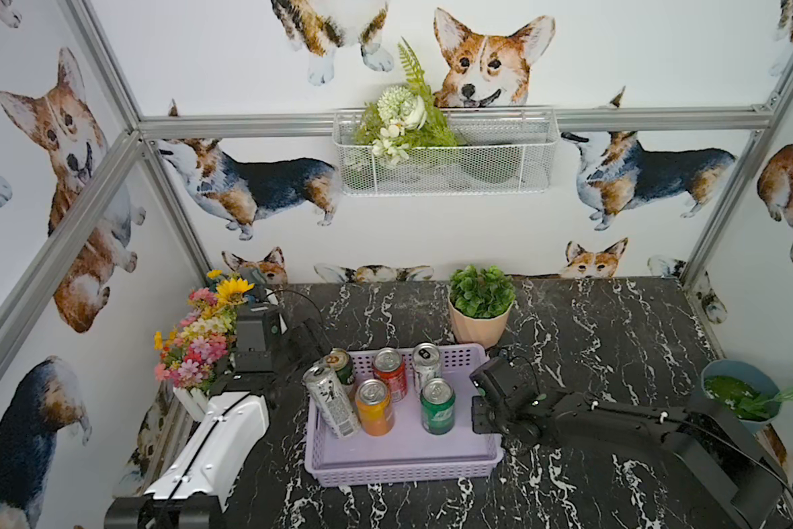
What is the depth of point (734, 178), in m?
1.048
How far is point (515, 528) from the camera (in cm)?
86.6
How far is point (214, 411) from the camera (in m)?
0.579
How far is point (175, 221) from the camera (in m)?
1.079
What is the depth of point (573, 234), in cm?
117.6
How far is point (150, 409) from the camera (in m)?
0.998
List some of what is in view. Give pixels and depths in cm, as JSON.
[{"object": "blue pot with moss", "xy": [767, 390], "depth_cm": 91.5}, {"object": "green plant in pink pot", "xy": [480, 300], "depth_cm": 101.9}, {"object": "white flower fern bouquet", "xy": [406, 117], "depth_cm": 78.9}]
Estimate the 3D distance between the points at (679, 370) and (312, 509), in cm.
79.9
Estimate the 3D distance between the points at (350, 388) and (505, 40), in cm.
67.9
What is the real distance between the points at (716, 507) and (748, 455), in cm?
7.0
